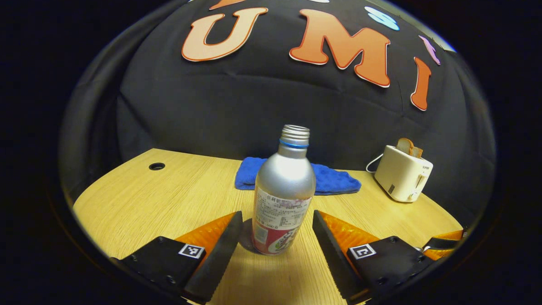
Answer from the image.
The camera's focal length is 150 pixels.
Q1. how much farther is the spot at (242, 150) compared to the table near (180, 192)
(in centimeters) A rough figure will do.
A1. 18

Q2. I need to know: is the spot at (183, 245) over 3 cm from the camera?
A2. yep

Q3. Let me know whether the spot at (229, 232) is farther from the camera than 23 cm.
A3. nope

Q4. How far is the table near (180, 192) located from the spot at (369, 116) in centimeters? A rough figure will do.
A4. 63

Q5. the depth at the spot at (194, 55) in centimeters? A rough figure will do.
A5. 32

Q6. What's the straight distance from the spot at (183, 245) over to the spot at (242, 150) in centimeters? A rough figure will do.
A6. 41

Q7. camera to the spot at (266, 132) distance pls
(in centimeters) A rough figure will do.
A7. 44

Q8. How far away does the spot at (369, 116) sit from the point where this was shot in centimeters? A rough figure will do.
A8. 42

